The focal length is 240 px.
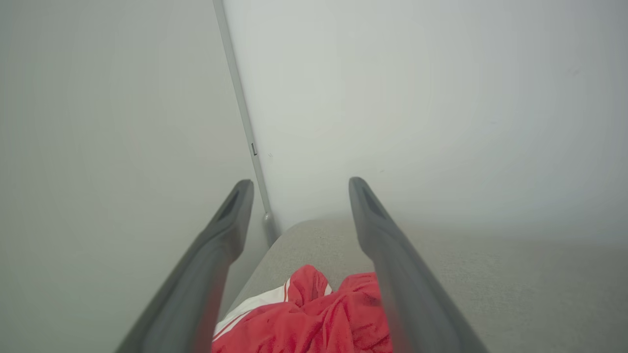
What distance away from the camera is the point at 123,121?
37.9 centimetres

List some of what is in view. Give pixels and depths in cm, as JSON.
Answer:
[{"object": "garment", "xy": [314, 313], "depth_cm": 25.1}]

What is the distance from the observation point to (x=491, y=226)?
1.745 ft

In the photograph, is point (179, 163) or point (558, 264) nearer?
point (558, 264)

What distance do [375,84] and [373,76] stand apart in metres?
0.016

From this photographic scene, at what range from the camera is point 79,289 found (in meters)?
0.315

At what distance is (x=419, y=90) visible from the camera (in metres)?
0.485

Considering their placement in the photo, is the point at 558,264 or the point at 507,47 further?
the point at 507,47

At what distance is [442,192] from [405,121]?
18.7cm

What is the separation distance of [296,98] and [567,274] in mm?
579

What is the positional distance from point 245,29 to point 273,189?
0.436 metres

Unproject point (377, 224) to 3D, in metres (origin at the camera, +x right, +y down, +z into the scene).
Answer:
(0.021, 0.018, 0.077)

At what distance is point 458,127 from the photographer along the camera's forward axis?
483mm

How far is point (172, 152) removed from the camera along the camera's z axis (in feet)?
1.499

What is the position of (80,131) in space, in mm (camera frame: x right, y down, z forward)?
(-324, -53, 324)

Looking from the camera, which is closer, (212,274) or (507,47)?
(212,274)

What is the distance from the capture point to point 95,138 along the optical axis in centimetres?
34.2

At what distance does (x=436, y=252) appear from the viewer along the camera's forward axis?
14.98 inches
